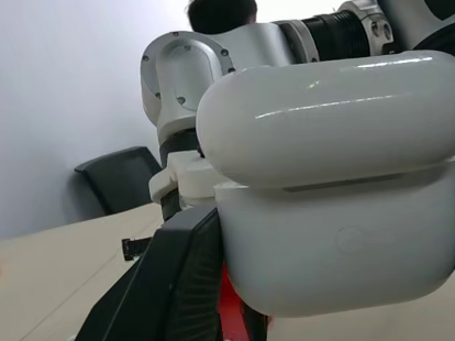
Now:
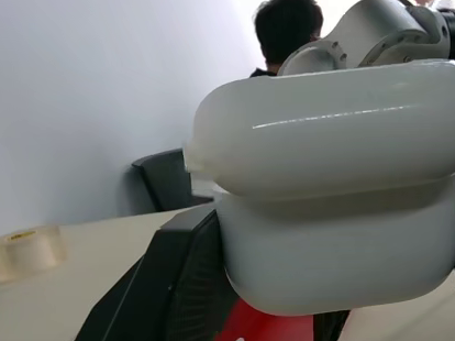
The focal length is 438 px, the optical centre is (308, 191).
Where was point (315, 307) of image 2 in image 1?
on the gripper
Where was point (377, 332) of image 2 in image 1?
[315, 317]
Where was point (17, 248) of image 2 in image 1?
out of view
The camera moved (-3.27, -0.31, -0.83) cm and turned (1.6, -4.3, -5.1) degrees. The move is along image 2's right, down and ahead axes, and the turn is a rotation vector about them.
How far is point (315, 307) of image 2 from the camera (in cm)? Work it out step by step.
Match in image 1: it moves with the camera, so can't triangulate
Depth: about 8.7 cm
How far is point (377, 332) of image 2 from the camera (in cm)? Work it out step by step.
Match in image 1: (315, 317)
Lens distortion: small
With the camera's turn undone = (315, 317) rotated by (-1.6, 4.3, 5.1) degrees = (336, 332)
Parallax in x = 336 - 377 = -41 px
Pixels from centre = 336 - 308 = 28 px
Depth = (focal length * move right - pixels from centre * move ahead) / parallax = (438 * (-3.27) - 28 * (-0.83)) / (-41) = (-1432.26 - (-23.24)) / (-41) = -1409.02 / (-41) = 34.4 cm
